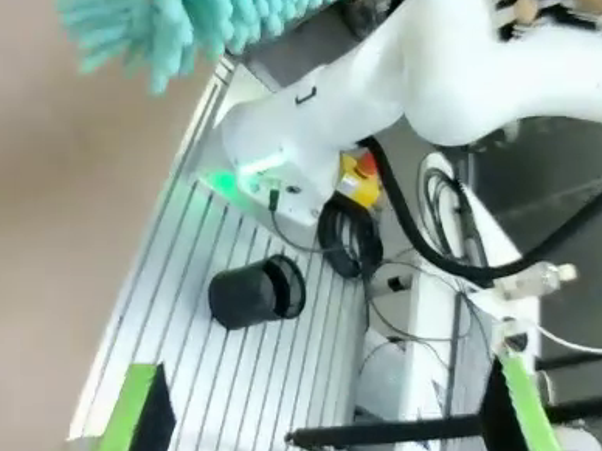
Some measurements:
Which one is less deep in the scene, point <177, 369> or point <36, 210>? Point <36, 210>.
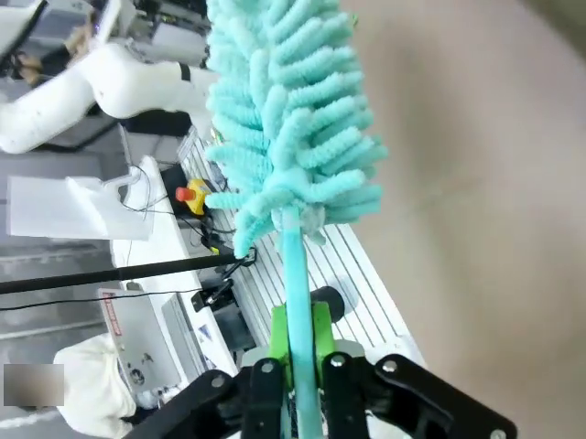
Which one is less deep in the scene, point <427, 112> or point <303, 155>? Point <303, 155>.
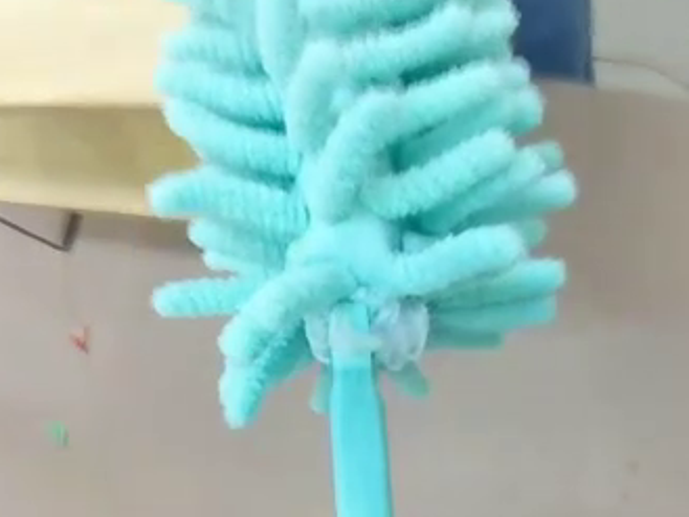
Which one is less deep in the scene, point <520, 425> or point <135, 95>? Point <135, 95>.
